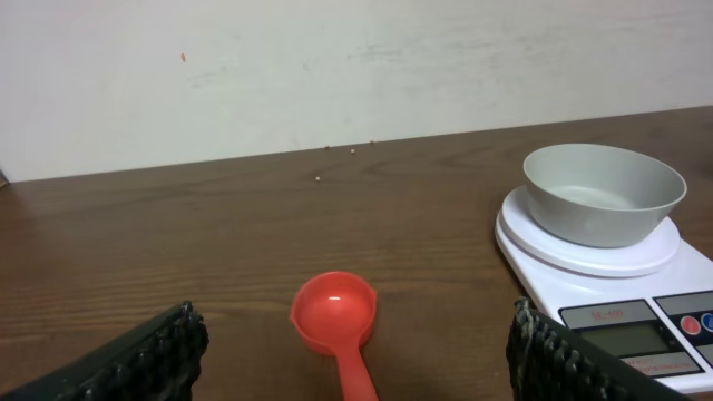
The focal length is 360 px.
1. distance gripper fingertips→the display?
9 inches
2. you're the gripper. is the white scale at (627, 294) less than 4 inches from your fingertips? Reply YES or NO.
NO
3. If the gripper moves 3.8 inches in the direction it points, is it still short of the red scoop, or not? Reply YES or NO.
YES
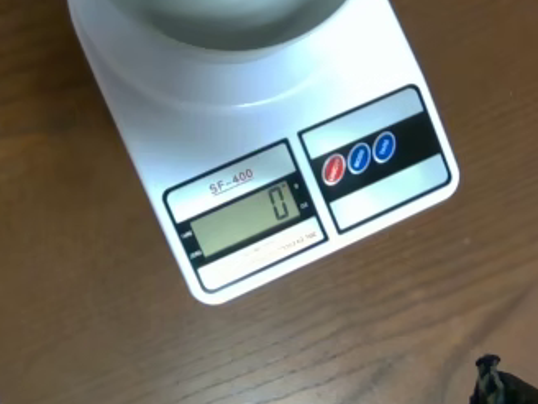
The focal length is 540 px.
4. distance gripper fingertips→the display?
7 inches
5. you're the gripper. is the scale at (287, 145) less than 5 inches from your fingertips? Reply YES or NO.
NO
